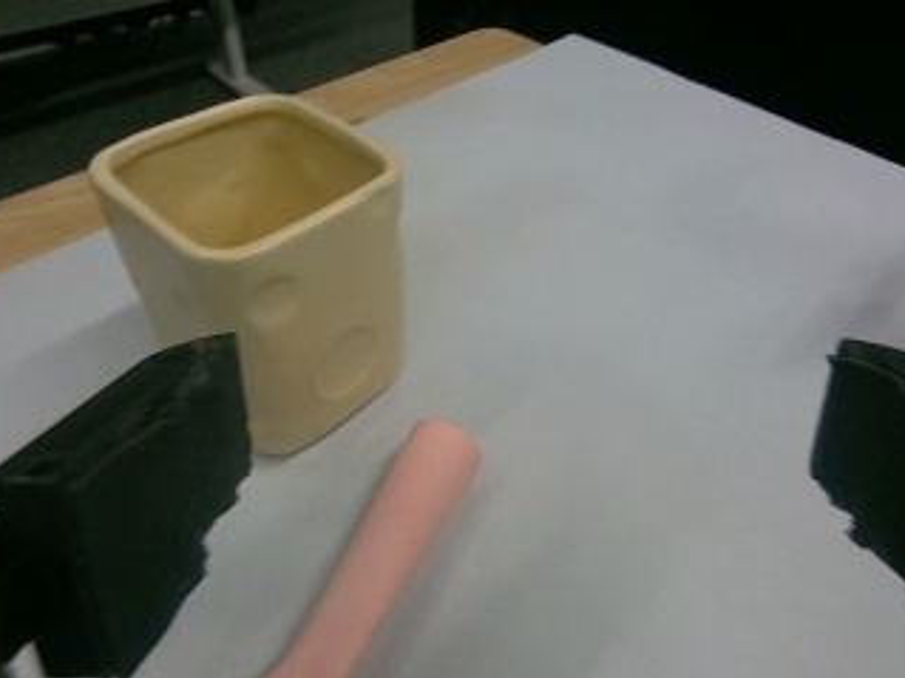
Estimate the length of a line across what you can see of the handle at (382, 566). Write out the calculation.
Real size: about 2.2 cm
Edges: (350, 546), (406, 581)
Apparent size = sqrt((406 - 350)^2 + (581 - 546)^2) = 66 px
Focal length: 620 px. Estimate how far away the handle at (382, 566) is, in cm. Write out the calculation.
Distance from the camera = focal length * real size / apparent size = 620 * 2.2 / 66 = 20.7 cm
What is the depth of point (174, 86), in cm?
170.8
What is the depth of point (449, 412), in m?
0.275
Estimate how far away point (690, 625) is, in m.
0.220
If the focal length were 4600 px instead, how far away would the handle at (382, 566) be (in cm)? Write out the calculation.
Distance from the camera = focal length * real size / apparent size = 4600 * 2.2 / 66 = 153.3 cm
